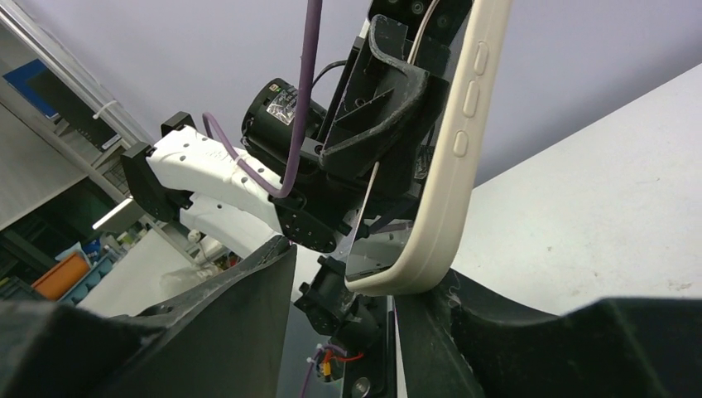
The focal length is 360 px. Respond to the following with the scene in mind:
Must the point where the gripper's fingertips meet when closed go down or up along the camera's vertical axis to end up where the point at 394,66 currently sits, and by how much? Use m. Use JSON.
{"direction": "up", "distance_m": 0.076}

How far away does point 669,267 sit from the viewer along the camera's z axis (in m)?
0.360

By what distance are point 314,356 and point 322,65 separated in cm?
50.2

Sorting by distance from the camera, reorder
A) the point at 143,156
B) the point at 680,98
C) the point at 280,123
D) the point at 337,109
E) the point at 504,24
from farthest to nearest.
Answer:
1. the point at 680,98
2. the point at 143,156
3. the point at 280,123
4. the point at 337,109
5. the point at 504,24

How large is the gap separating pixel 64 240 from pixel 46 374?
3.532m

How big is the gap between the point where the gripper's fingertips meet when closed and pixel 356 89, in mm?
90

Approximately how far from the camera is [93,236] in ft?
9.475

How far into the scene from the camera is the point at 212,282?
93 millimetres

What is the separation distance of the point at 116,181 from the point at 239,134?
278.8 cm

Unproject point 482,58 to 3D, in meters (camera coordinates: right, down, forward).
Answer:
(0.037, -0.039, 0.100)

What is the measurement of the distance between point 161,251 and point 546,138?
280.1 centimetres

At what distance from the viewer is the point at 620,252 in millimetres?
405

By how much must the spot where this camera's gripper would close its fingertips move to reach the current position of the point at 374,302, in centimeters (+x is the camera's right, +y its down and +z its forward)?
(4.7, 15.4, 44.8)

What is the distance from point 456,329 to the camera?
66 mm

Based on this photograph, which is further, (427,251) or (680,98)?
(680,98)

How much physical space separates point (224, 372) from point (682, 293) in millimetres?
436

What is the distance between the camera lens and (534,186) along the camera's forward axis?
0.582m

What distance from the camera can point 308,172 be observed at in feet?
0.962

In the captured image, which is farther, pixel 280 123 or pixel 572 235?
pixel 572 235

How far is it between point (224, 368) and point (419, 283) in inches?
1.90

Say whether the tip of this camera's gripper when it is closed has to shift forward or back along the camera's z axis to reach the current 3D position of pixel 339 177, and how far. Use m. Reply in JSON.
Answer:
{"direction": "forward", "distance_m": 0.041}

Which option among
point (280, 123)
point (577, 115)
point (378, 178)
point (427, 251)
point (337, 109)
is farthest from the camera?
point (577, 115)

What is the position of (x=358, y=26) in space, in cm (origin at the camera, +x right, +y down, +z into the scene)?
(1.8, -28.9, 60.4)

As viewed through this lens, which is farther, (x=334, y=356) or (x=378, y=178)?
(x=334, y=356)

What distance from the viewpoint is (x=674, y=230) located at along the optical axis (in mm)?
384

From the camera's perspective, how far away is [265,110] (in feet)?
0.928

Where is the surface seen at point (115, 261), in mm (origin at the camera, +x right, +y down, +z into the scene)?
(-1760, 477, 2689)
